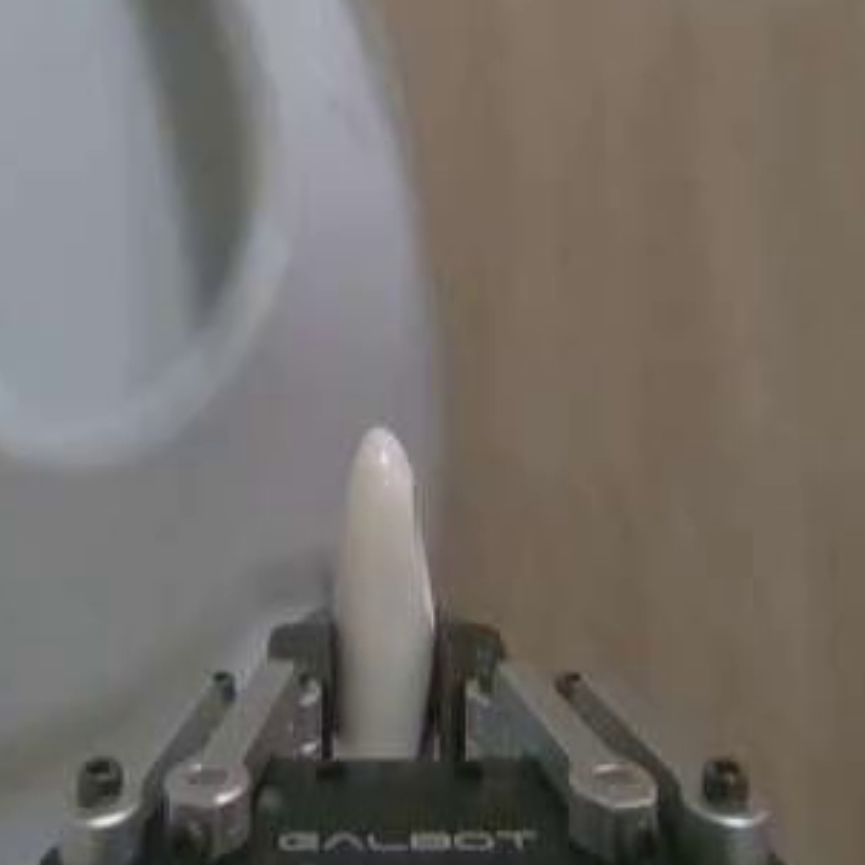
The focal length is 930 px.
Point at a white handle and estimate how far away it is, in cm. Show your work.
Position in the image: (380, 570)
Opposite edges: (334, 594), (432, 594)
Size in pixels = 432 - 334 = 98 px
Physical size ≈ 2.0 cm
Depth = focal length · physical size / size in pixels = 930 · 2.0 / 98 = 19.0 cm
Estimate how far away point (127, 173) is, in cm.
37.7
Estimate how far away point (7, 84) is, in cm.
34.6
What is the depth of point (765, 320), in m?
0.61
